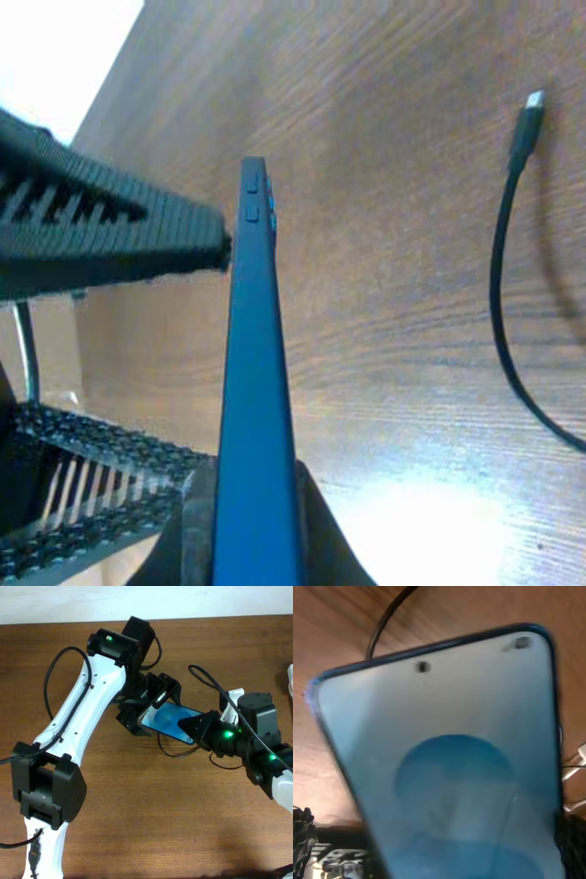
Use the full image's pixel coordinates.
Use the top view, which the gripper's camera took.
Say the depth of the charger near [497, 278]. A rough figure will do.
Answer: about 22 centimetres
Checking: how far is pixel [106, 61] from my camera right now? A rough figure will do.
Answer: about 66 centimetres
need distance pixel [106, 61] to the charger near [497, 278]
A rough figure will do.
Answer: about 61 centimetres
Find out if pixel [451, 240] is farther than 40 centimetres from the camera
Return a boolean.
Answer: false
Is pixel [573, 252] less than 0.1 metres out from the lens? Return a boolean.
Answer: false
